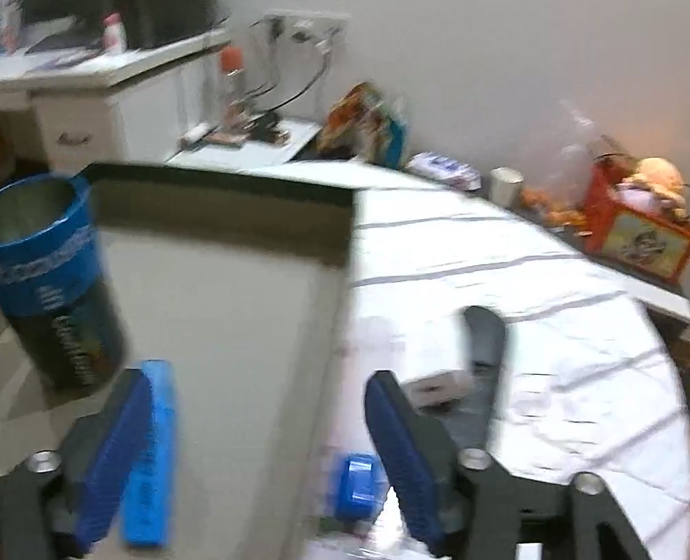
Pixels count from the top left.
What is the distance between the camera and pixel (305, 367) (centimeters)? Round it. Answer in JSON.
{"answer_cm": 24}
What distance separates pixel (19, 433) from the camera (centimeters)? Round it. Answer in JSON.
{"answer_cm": 17}
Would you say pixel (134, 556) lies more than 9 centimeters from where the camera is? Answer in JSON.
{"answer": true}
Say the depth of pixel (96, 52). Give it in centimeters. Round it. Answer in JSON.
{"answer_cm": 83}
